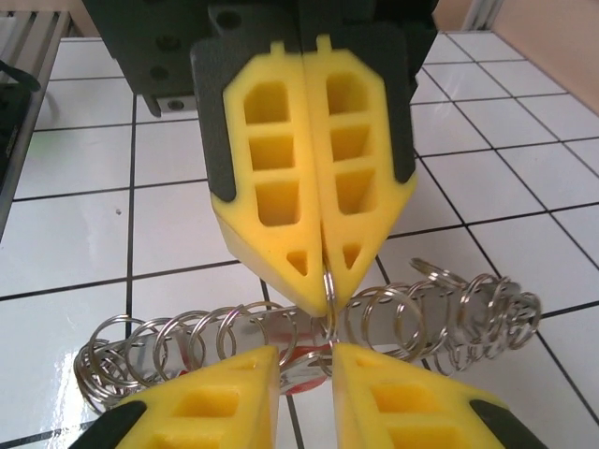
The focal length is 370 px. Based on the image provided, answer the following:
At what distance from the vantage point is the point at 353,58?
0.091 meters

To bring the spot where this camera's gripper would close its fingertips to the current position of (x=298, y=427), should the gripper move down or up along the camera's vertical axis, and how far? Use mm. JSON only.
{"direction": "down", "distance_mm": 91}

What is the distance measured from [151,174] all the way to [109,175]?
0.127 ft

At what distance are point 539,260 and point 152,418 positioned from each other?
14.42 inches

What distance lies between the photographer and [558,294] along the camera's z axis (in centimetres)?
31.2

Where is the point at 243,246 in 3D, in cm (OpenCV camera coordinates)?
(-1.4, 0.4, 9.1)

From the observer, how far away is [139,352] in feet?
0.455

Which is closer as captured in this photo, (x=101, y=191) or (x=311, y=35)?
(x=311, y=35)

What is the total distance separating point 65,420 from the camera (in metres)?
0.220

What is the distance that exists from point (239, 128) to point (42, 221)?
0.302 meters

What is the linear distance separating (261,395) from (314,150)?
5.5cm

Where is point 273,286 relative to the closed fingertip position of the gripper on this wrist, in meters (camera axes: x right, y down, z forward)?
(-0.009, -0.018, 0.008)

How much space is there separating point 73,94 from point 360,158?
1.491 feet

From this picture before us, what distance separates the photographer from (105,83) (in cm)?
44.6

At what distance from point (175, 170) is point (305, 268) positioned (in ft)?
0.999

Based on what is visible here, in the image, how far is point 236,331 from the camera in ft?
0.434

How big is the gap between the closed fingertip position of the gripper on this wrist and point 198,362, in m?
0.058

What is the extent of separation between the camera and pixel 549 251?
34.1cm

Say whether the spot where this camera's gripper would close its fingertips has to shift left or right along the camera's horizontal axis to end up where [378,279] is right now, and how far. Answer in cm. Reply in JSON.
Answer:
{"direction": "right", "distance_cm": 6.3}

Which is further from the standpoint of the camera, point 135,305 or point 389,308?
point 135,305

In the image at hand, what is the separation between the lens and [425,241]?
0.335m

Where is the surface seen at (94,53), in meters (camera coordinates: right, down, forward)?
(-0.273, -0.232, 0.487)

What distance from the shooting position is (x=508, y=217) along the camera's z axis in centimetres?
36.5

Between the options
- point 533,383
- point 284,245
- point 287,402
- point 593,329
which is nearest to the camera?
point 284,245

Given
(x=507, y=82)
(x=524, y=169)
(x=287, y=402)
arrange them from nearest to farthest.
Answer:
(x=287, y=402), (x=524, y=169), (x=507, y=82)

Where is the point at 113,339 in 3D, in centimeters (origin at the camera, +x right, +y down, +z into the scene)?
(-12.8, 7.6, 25.3)

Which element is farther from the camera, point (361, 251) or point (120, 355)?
point (120, 355)
